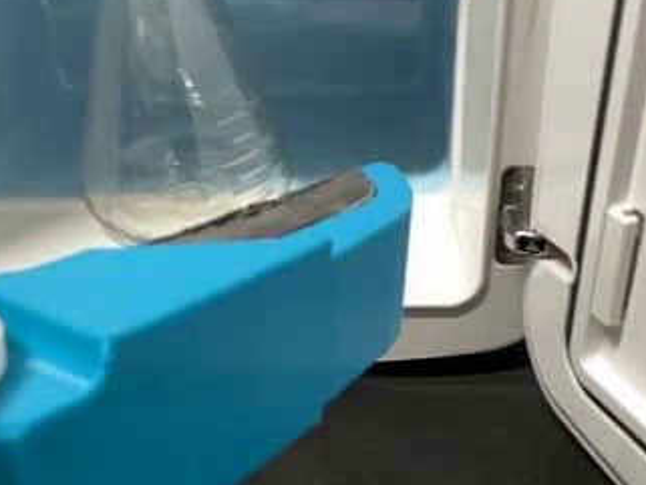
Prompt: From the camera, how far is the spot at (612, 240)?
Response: Around 22.9 cm

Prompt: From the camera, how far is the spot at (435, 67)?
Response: Around 45.6 cm

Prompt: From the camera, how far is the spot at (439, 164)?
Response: Around 38.5 cm

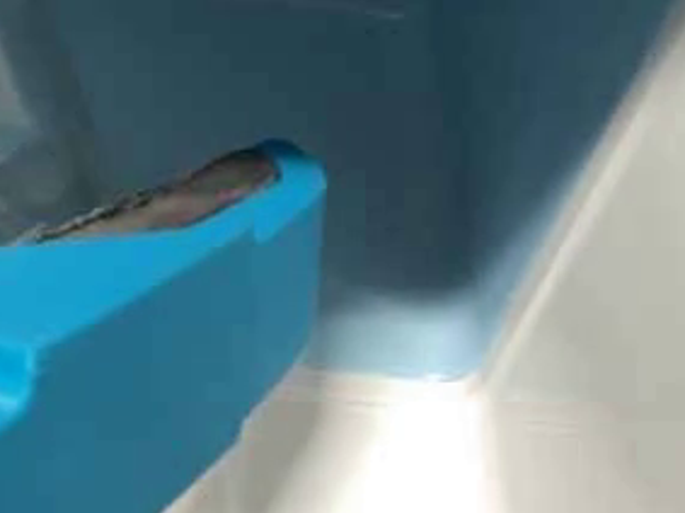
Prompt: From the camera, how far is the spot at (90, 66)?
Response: Around 25.6 cm

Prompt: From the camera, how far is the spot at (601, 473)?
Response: Around 15.8 cm

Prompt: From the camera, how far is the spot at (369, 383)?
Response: Around 21.1 cm

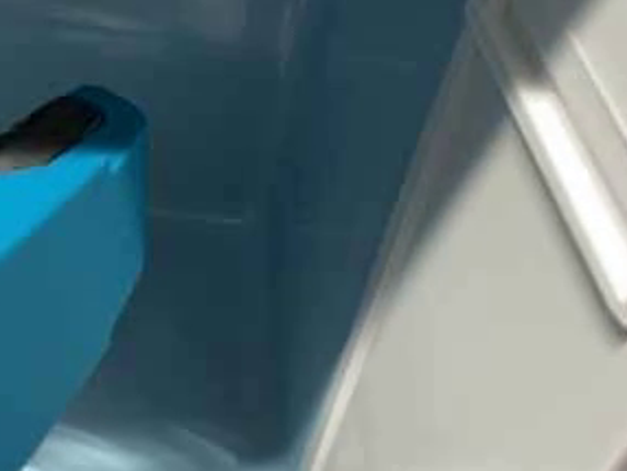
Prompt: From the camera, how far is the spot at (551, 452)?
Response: Around 12.3 cm

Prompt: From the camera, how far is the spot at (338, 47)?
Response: Around 26.3 cm

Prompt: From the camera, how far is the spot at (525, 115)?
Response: Around 13.7 cm

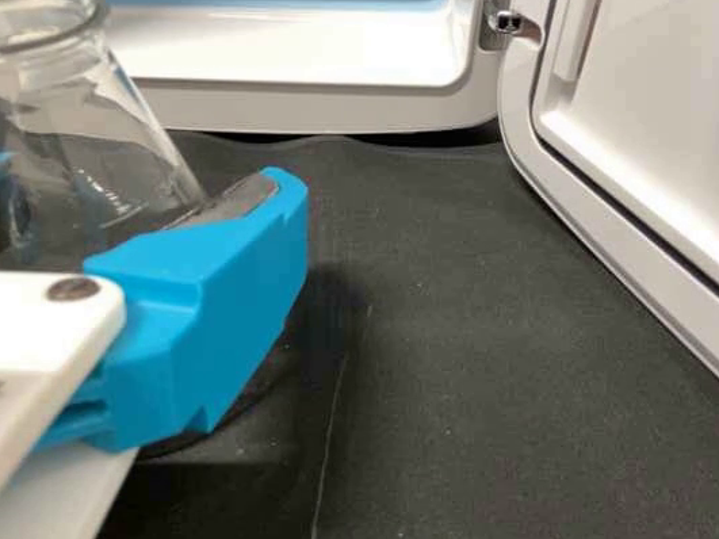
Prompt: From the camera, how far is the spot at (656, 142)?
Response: Around 18.4 cm

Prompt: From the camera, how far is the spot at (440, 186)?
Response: Around 25.8 cm

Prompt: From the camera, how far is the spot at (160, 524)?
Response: Around 14.9 cm

